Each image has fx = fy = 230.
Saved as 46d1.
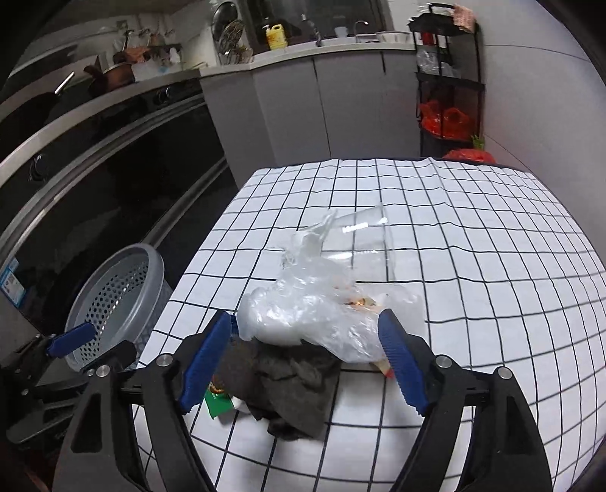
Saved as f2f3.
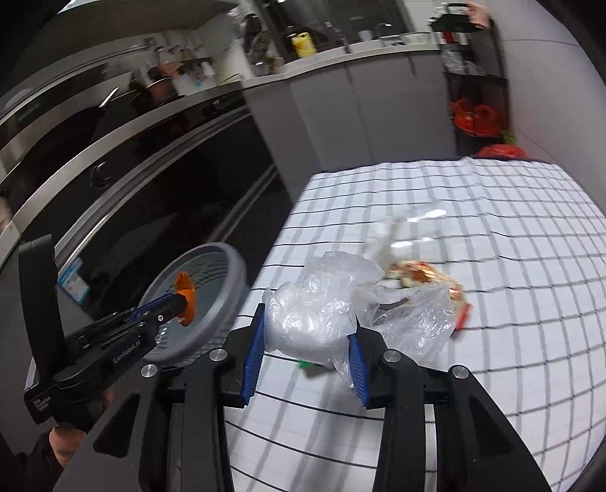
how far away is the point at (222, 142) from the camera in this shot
678 mm
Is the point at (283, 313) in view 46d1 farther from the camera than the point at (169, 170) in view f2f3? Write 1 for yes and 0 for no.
0
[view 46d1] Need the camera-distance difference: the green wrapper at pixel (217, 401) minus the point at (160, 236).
-434 mm
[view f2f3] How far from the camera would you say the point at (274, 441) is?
174 mm
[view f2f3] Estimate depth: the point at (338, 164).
1405 mm
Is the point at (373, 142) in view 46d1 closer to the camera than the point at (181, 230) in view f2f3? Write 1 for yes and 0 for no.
0
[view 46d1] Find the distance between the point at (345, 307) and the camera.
139 mm
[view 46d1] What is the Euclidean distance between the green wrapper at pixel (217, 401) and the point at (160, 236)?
584 mm
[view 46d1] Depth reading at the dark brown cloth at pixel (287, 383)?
136 mm
